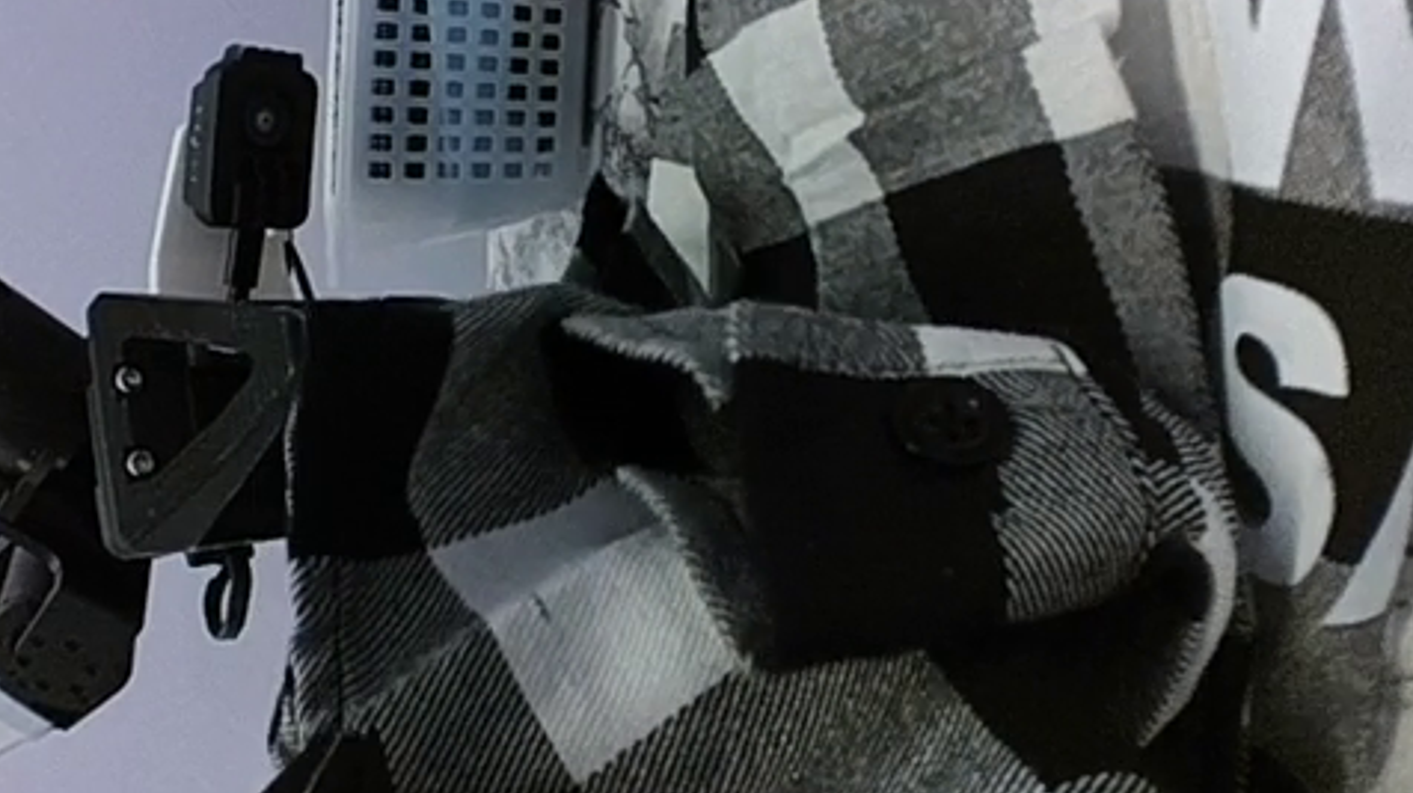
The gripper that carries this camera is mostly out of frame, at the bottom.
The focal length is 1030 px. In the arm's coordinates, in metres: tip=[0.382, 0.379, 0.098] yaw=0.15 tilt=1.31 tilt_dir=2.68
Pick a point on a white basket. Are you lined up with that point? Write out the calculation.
White basket: pixel (458, 129)
Where the gripper would land, going straight down: (652, 781)
Offset right in the image ≈ -0.287 m
Offset up in the image ≈ 0.144 m
Image right, in the arm's axes = (cos(yaw), sin(yaw)) = (cos(0.15), sin(0.15)) = (0.989, 0.149)
Image up, in the arm's axes = (-sin(yaw), cos(yaw)) = (-0.149, 0.989)
Move = offset right * image right + offset up * image up = -0.287 * (0.989, 0.149) + 0.144 * (-0.149, 0.989) = (-0.305, 0.100) m
Target = tip + move = (0.382, 0.379) + (-0.305, 0.100) = (0.077, 0.479) m
Length of the move = sqrt((-0.305)^2 + 0.100^2) = 0.321 m
Lined up (within 0.02 m)? 0.321 >= 0.02, so no
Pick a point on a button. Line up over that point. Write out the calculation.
Button: pixel (951, 420)
Where the gripper would land, going straight down: (652, 781)
Offset right in the image ≈ 0.004 m
Offset up in the image ≈ 0.036 m
Image right, in the arm's axes = (cos(yaw), sin(yaw)) = (cos(0.15), sin(0.15)) = (0.989, 0.149)
Image up, in the arm's axes = (-sin(yaw), cos(yaw)) = (-0.149, 0.989)
Move = offset right * image right + offset up * image up = 0.004 * (0.989, 0.149) + 0.036 * (-0.149, 0.989) = (-0.001, 0.036) m
Target = tip + move = (0.382, 0.379) + (-0.001, 0.036) = (0.381, 0.415) m
Length of the move = sqrt((-0.001)^2 + 0.036^2) = 0.036 m
Lined up before the move (within 0.02 m)? 0.036 >= 0.02, so no
